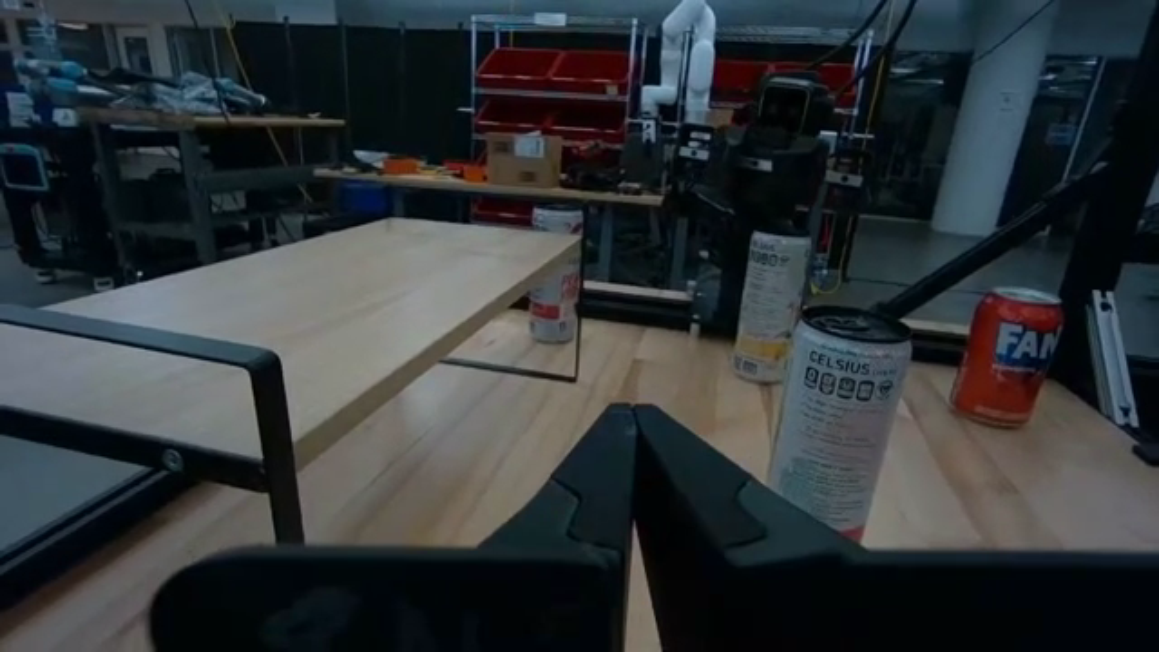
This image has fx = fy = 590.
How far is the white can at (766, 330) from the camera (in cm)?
61.0
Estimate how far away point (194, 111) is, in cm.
298.7
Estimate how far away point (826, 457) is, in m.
0.304
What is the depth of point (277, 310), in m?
0.305
